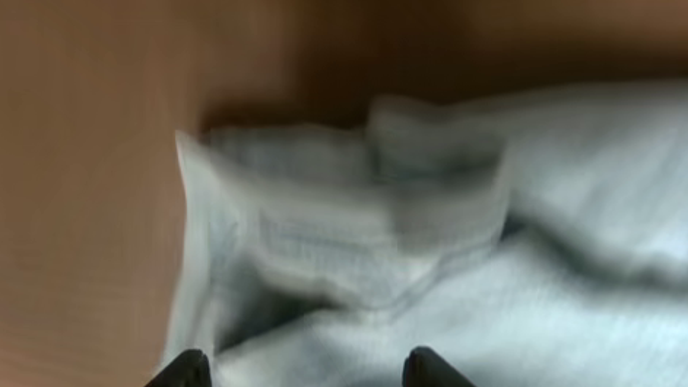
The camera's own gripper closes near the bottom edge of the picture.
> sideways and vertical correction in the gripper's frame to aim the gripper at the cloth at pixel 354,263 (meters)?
0.018 to the right; 0.022 down
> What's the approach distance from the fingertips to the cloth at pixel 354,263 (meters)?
0.074
